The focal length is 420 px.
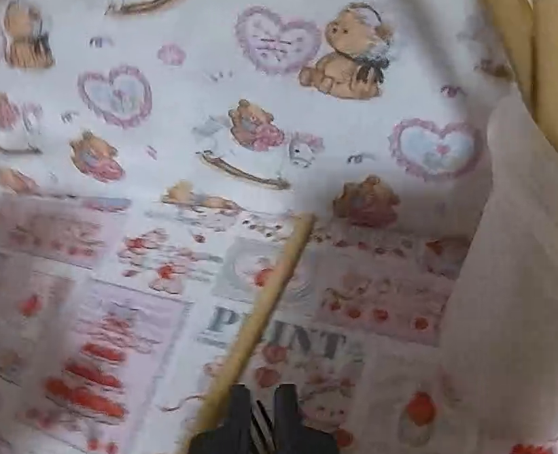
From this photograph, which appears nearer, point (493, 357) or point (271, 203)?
point (493, 357)

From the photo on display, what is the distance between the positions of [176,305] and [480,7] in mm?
160

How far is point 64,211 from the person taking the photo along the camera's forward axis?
0.689 ft

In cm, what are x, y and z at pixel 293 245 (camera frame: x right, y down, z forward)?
(0.7, 0.8, 18.8)

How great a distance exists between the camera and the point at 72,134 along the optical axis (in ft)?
0.601

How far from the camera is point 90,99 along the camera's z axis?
6.51 inches

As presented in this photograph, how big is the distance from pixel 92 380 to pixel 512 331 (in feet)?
0.493

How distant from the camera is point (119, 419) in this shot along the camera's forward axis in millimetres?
135

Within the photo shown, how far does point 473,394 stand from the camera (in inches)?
5.11

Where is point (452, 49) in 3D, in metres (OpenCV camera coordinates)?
(0.057, -0.061, 0.122)

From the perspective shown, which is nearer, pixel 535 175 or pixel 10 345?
pixel 535 175

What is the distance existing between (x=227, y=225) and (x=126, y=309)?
2.42 inches

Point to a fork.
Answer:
(262, 429)

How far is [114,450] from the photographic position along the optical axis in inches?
4.99

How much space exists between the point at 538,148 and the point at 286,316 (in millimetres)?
116

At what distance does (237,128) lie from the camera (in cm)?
16.9

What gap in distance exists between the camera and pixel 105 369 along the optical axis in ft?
0.489

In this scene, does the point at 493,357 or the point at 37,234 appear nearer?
the point at 493,357
